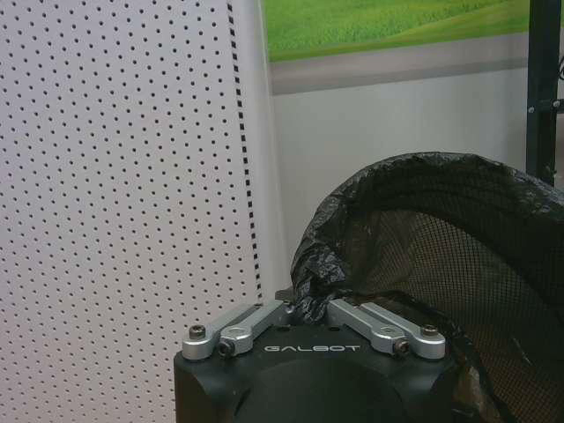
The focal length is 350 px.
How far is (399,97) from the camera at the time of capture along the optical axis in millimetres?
899

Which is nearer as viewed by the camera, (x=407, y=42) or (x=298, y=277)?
(x=298, y=277)

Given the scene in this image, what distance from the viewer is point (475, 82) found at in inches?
34.66

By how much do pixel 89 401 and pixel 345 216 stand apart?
498 millimetres

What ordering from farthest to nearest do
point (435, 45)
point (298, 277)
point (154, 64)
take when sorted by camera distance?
1. point (435, 45)
2. point (154, 64)
3. point (298, 277)

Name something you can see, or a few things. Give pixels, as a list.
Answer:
- black liner bag [352, 265]

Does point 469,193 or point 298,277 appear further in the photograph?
point 469,193

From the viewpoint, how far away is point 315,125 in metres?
0.93

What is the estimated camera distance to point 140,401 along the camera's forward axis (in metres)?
0.49

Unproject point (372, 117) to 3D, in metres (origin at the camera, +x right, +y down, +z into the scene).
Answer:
(0.235, -0.263, 0.913)

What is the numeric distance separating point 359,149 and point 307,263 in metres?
0.80

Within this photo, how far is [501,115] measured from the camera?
2.918 ft

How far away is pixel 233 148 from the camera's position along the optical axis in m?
0.43

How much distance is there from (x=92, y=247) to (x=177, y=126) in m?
0.20

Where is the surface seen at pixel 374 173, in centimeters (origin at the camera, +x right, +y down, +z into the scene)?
(6.1, -2.9, 23.2)

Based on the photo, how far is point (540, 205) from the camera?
229mm

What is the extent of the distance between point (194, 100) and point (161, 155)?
3.09 inches

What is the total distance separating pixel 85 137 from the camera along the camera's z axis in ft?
1.42
